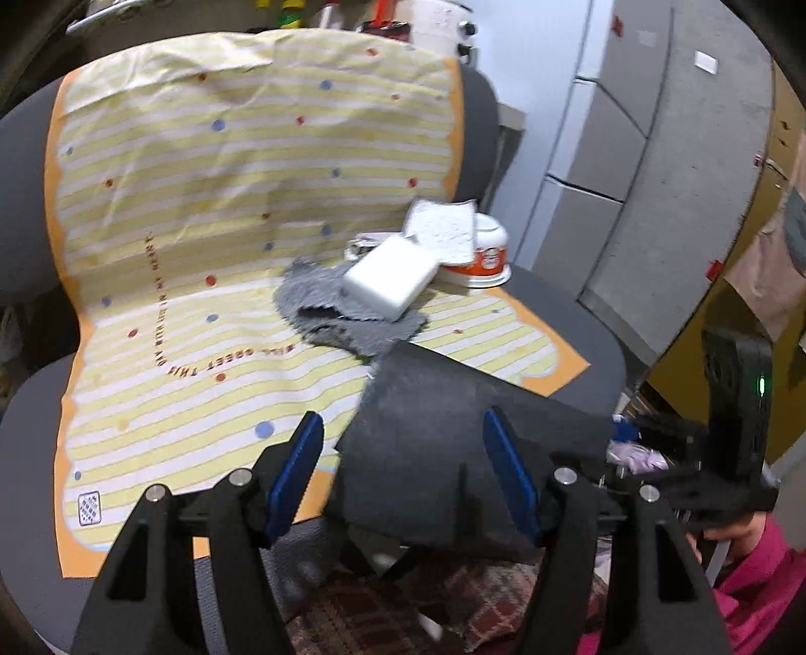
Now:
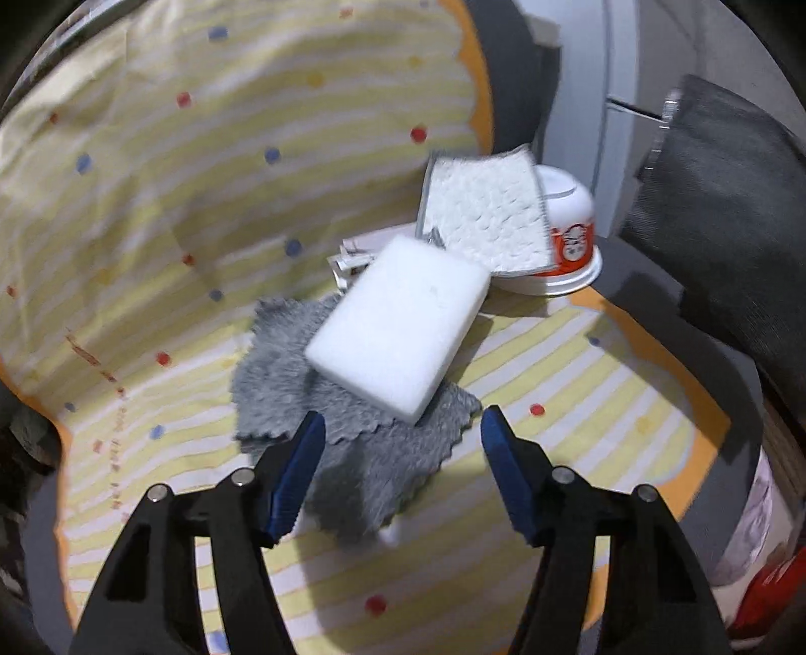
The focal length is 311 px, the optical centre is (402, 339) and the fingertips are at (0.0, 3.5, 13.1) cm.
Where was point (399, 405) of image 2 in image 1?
[393, 306]
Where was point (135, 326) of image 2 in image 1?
[204, 248]
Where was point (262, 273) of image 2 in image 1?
[303, 240]
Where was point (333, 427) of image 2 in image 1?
[353, 313]
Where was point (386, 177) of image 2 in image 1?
[389, 203]
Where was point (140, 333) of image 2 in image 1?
[204, 255]
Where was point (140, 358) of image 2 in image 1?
[193, 275]
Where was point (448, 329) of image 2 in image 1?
[416, 281]
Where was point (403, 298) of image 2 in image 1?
[396, 261]
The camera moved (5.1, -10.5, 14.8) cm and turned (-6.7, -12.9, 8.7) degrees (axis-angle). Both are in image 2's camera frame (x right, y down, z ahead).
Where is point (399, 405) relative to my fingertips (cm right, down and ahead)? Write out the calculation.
Match in image 1: (393, 306)
Lens distortion: small
With the camera's turn undone = (393, 306) rotated by (6.7, 12.9, -8.7) degrees = (456, 264)
Parallax in y = 264 - 405 = -141 px
Pixels from centre = 264 - 339 = -75 px
Depth = (focal length * move down - pixels from centre * move ahead) / parallax = (311 * (-10.5) - (-75) * 14.8) / (-141) = (-3265.5 - (-1110)) / (-141) = -2155.5 / (-141) = 15.3 cm
Right of the camera = (x - centre x) * depth / focal length = (399 - 402) * 15.3 / 311 = -0.1 cm
Down from the camera = (y - centre y) * depth / focal length = (405 - 339) * 15.3 / 311 = 3.2 cm
From the fingertips = (right, down, depth) - fingertips = (-0.1, 3.2, 15.3) - (0.0, 3.5, 13.1) = (-0.1, -0.3, 2.2) cm
Would closing now pinch that exact spot? no
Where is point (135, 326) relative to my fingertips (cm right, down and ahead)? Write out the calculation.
Match in image 1: (204, 248)
Lens distortion: too large to triangulate
Depth by eye ≈ 19.6 cm
Right of the camera ≈ -23.3 cm
Down from the camera ≈ -1.1 cm
From the fingertips = (right, down, depth) - fingertips = (-23.3, -1.1, 19.6) - (0.0, 3.5, 13.1) = (-23.3, -4.6, 6.5) cm
Would closing now pinch that exact spot? no
